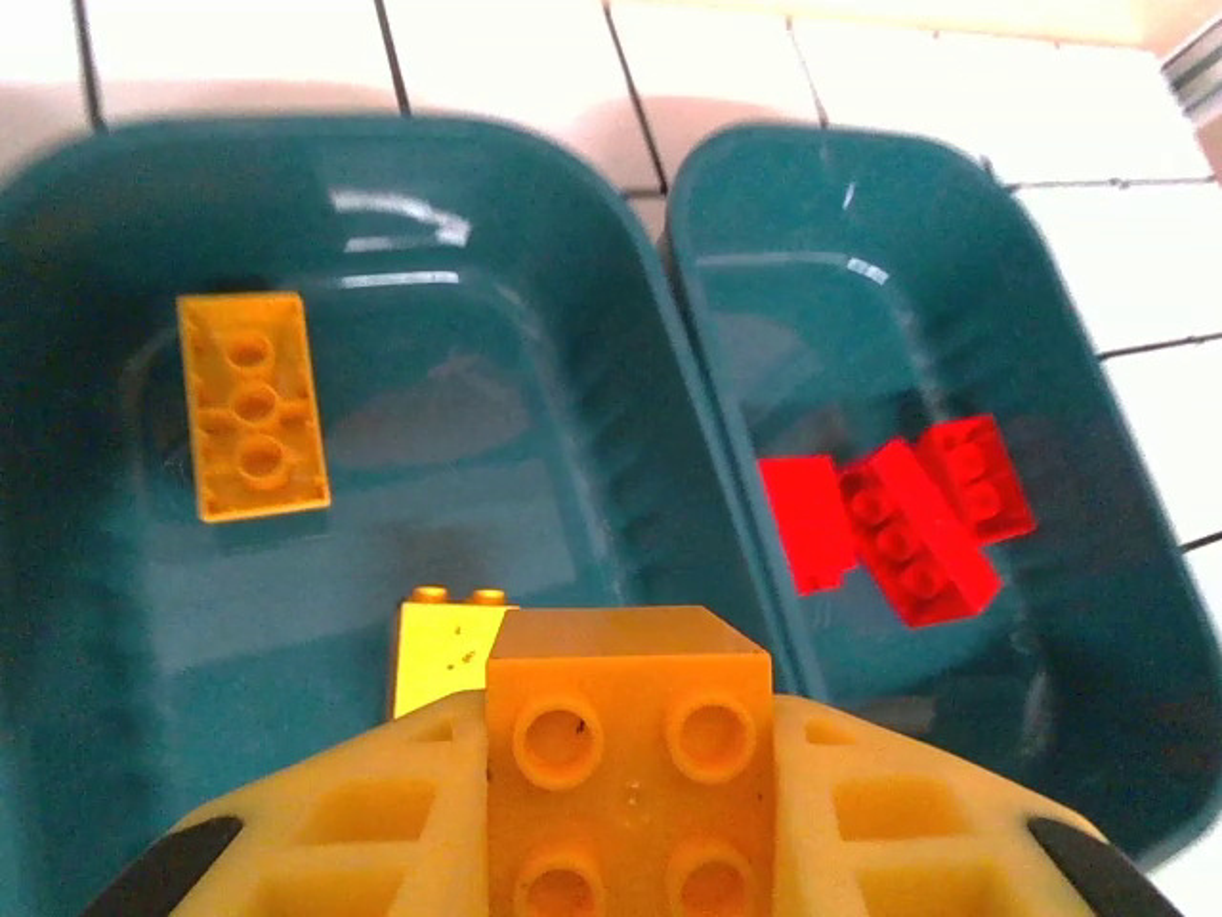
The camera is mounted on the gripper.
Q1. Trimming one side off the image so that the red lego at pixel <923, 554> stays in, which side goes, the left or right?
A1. Left

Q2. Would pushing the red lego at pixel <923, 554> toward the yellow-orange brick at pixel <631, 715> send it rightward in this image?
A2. No

